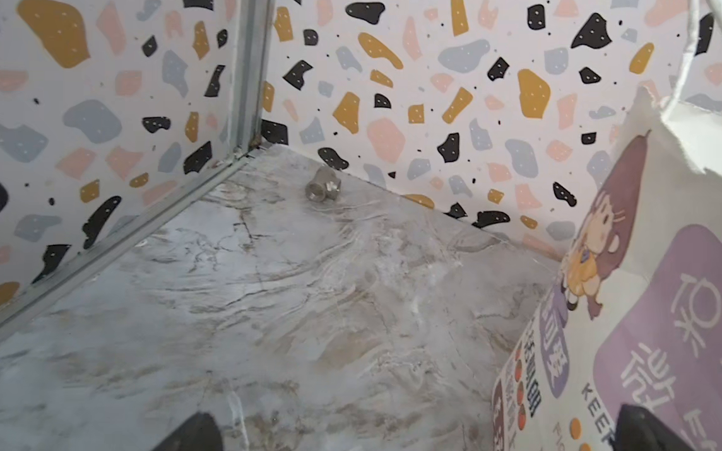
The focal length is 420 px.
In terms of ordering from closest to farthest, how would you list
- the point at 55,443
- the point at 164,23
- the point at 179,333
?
the point at 55,443 < the point at 179,333 < the point at 164,23

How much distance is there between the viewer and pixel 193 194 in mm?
506

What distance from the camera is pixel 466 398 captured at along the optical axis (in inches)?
14.34

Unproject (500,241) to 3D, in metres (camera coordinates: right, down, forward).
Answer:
(0.196, 0.021, 0.565)

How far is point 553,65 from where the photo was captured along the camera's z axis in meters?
0.484

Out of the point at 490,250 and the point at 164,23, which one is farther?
the point at 490,250

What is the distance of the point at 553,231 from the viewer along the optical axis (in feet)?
1.921

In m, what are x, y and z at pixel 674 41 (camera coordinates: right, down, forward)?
(0.363, -0.198, 0.431)

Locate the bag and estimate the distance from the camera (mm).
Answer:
(707, 335), 131 mm

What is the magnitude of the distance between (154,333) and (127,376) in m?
0.036

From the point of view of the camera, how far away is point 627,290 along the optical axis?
17.4cm

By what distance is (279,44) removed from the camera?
0.585 meters

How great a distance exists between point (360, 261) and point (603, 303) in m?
0.306

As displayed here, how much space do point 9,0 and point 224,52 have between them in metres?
0.254

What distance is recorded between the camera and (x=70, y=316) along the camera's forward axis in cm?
35.6

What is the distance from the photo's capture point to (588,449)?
0.602 feet

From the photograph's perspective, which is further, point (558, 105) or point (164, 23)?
point (558, 105)

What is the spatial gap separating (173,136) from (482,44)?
15.29 inches
